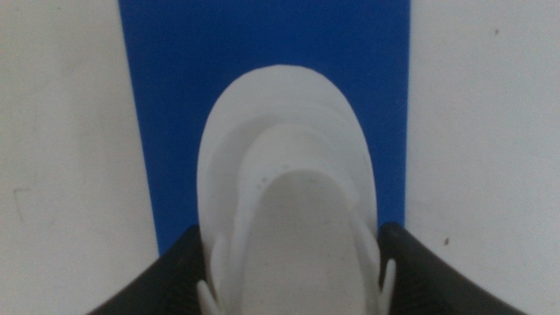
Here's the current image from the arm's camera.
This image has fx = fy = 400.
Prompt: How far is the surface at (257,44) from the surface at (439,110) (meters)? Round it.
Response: The real-world distance between the surface at (257,44) and the surface at (439,110) is approximately 0.07 m.

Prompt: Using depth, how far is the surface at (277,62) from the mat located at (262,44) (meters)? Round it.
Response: The vector from the surface at (277,62) to the mat located at (262,44) has a length of 0.01 m.

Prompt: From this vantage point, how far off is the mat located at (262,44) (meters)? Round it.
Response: The distance between the lens and the mat located at (262,44) is 0.15 m.

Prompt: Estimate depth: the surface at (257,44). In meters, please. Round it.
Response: The estimated depth of the surface at (257,44) from the camera is 0.15 m.

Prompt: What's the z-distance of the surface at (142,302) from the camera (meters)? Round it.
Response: The surface at (142,302) appears at a camera distance of 0.08 m.

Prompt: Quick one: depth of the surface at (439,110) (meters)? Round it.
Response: From the lens, the surface at (439,110) is about 0.15 m away.

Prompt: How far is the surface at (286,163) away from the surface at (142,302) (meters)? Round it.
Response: From the surface at (286,163) to the surface at (142,302) it is 0.05 m.

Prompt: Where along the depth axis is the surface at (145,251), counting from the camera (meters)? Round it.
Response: The distance from the camera to the surface at (145,251) is 0.18 m.

